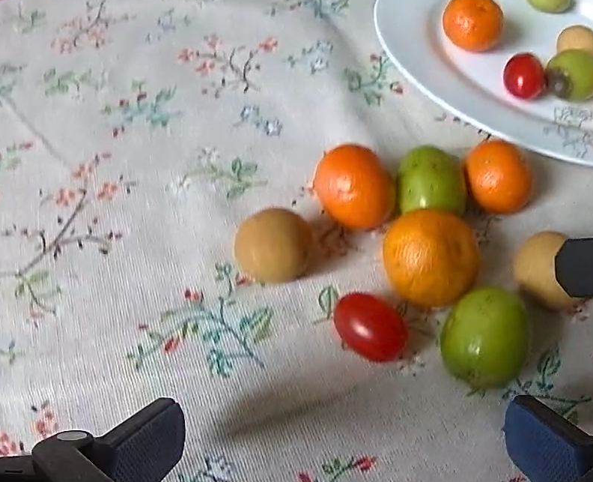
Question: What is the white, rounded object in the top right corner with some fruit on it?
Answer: A plate

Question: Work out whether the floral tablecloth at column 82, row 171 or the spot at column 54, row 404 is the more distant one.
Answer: My answer is the floral tablecloth at column 82, row 171.

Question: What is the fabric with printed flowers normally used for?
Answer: It is normally used to cover and protect a table.

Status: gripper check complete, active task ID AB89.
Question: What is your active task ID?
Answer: AB89

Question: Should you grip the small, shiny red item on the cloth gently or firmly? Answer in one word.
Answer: Gently

